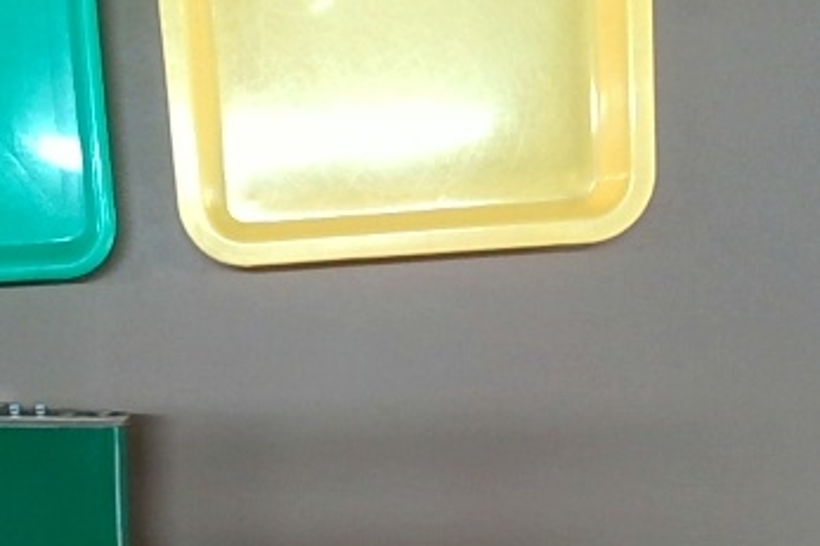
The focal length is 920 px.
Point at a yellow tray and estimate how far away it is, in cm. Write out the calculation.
Position in the image: (407, 13)
Endpoints: (167, 48), (651, 36)
Span in the image = sqrt((651 - 167)^2 + (48 - 36)^2) = 484 px
Actual span ≈ 26.6 cm
Depth = focal length * actual span / span in the image = 920 * 26.6 / 484 = 50.6 cm
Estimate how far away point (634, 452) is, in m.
0.55
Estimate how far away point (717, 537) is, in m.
0.56
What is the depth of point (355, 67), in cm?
52.1
